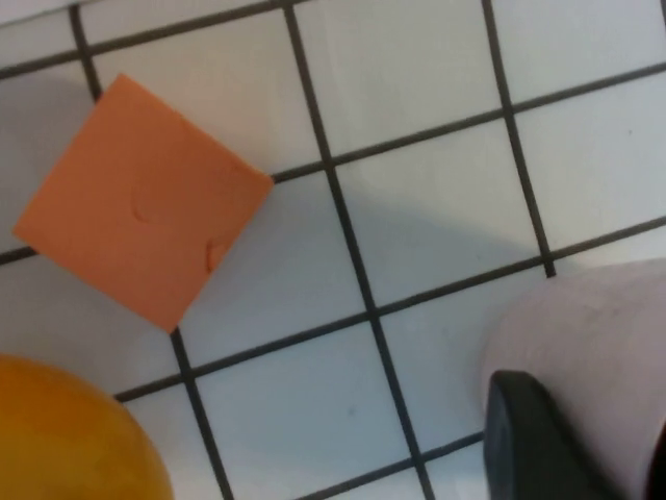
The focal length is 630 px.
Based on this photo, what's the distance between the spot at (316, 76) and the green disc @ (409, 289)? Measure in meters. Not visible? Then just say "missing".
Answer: missing
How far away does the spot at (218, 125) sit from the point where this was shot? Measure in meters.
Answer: 0.193 metres.
